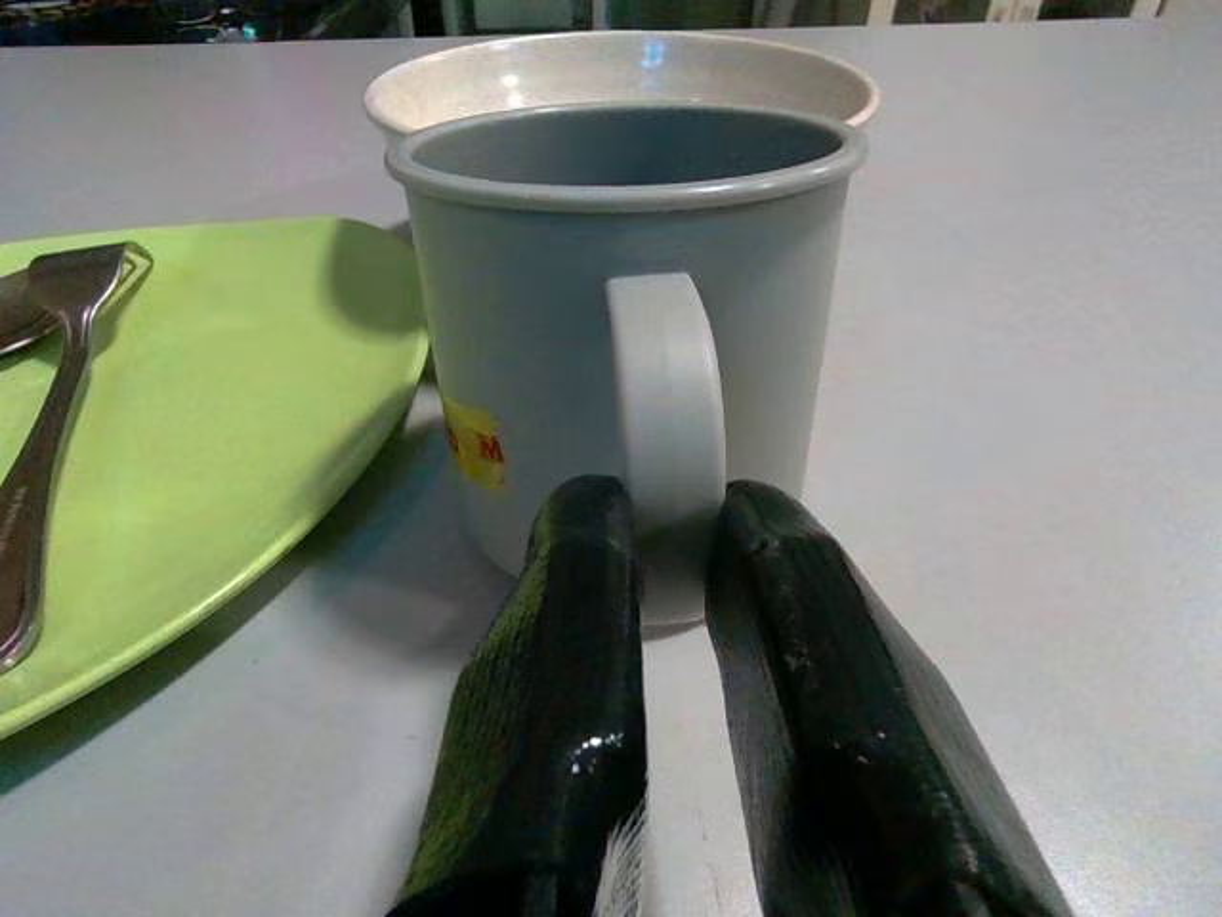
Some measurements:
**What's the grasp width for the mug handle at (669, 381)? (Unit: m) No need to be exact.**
0.01 m

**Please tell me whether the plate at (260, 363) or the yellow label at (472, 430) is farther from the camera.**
the plate

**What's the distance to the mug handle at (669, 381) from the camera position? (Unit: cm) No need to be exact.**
9 cm

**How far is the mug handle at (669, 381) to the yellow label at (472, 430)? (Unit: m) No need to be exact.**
0.07 m

